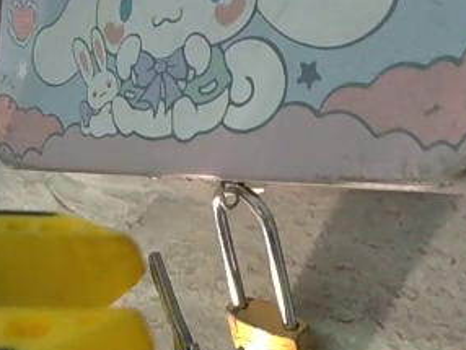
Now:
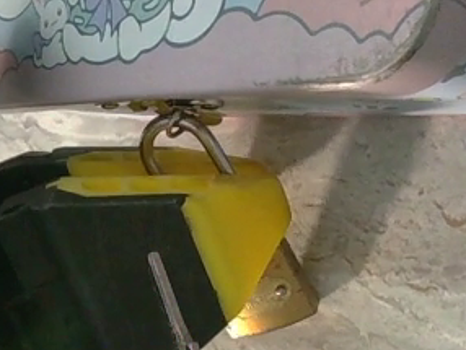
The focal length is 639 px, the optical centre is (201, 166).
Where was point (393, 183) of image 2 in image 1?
[425, 251]
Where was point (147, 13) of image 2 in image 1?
[203, 97]
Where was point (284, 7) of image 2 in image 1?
[347, 107]
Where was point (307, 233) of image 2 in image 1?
[337, 295]
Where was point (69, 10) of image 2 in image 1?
[119, 84]
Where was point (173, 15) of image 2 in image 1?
[231, 101]
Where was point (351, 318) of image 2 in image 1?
out of view
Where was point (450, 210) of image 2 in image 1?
out of view
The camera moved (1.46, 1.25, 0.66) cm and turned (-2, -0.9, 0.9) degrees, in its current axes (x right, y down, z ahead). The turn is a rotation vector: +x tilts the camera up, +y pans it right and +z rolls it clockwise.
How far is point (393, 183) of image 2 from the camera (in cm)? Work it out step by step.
Same point in image 1: (425, 251)
Lens distortion: small
Corrected for the turn = (425, 251) rotated by (2, 0.9, -0.9) degrees = (437, 225)
Parallax in x = 437 − 393 = 44 px
Pixels from centre = 437 − 201 = 236 px
Depth = (focal length × move right − pixels from centre × move ahead) ÷ parallax = (639 × 1.46 − 236 × 0.66) ÷ 44 = (932.94 − 155.76) ÷ 44 = 777.18 ÷ 44 = 17.7 cm
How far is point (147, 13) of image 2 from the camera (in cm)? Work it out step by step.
Same point in image 1: (203, 97)
Lens distortion: small
Corrected for the turn = (203, 97) rotated by (2, 0.9, -0.9) degrees = (212, 74)
Parallax in x = 212 − 147 = 65 px
Pixels from centre = 212 − 201 = 11 px
Depth = (focal length × move right − pixels from centre × move ahead) ÷ parallax = (639 × 1.46 − 11 × 0.66) ÷ 65 = (932.94 − 7.26) ÷ 65 = 925.68 ÷ 65 = 14.2 cm
